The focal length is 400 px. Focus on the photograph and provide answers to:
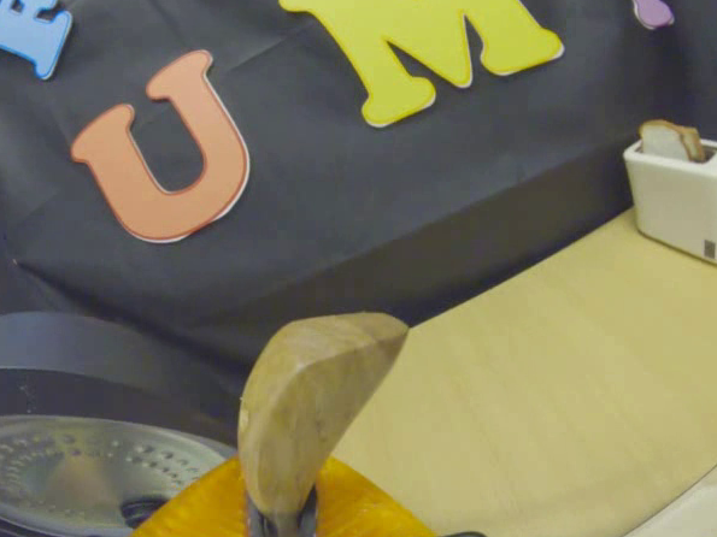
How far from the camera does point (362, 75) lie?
52.0cm

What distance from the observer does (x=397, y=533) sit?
3.15 inches

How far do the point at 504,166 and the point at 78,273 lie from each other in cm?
76.7

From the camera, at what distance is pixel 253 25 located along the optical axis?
1.592ft

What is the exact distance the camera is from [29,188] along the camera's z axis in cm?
53.4

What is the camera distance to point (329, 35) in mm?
494

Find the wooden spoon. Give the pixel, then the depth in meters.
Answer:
(309,401), 0.086 meters

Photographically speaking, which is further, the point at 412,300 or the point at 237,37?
the point at 412,300

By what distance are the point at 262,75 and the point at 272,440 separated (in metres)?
0.59

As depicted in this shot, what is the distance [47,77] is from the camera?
0.48 metres

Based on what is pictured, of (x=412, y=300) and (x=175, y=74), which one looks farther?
(x=412, y=300)

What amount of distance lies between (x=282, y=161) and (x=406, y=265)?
0.27m

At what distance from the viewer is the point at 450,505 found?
331 mm

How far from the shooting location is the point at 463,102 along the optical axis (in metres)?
0.53

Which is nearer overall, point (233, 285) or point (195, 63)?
point (195, 63)

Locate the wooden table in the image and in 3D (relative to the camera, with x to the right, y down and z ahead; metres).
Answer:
[566,389], at (0.256, 0.149, 0.403)

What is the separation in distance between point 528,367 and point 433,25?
0.55 m

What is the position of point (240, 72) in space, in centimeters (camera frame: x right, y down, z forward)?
(-15.8, -34.3, 51.7)

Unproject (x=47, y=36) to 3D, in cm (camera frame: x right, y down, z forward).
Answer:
(-52.6, -52.8, 44.1)

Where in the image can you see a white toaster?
(693,184)
